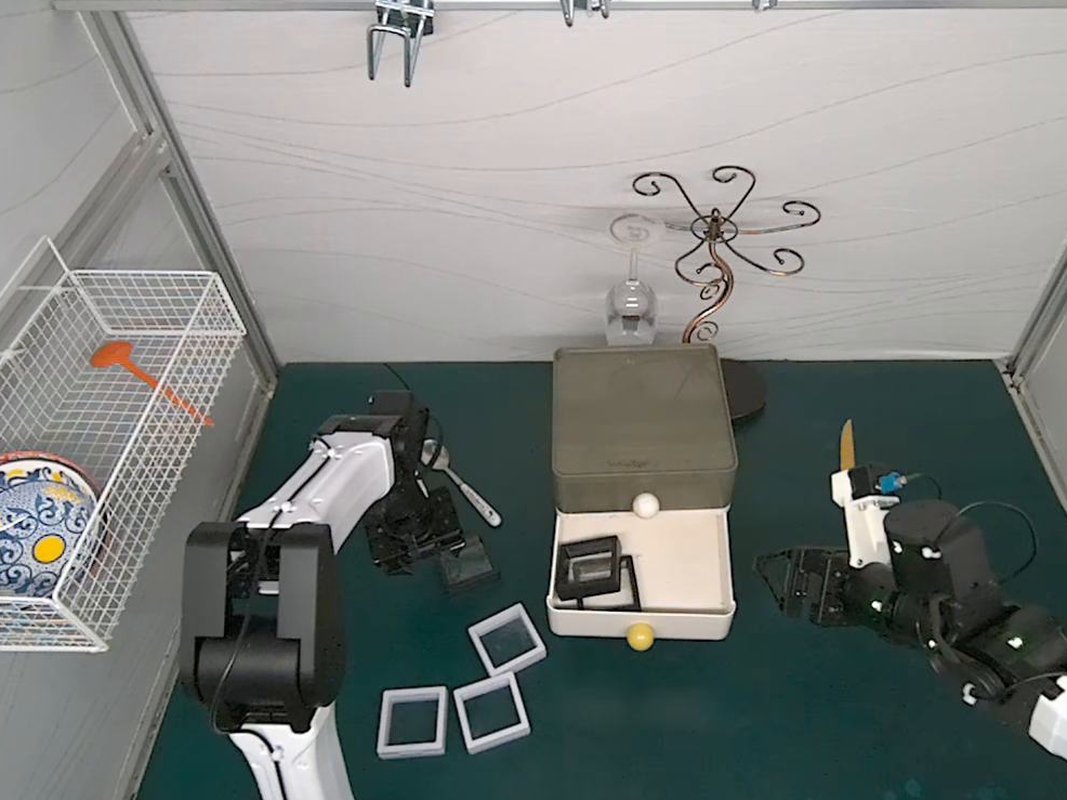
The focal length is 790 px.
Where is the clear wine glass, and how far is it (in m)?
(631, 313), 0.989 m
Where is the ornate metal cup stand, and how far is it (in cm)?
(716, 232), 94.6 cm
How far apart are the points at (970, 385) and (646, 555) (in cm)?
62.9
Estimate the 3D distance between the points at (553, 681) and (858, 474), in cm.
43.6
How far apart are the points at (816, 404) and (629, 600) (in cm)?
47.9
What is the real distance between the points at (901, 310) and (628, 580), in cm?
62.3
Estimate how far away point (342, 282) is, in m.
1.145
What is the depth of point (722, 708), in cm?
92.0
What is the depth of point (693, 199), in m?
0.979
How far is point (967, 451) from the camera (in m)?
1.142
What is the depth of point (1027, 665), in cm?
55.3
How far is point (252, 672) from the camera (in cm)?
52.2
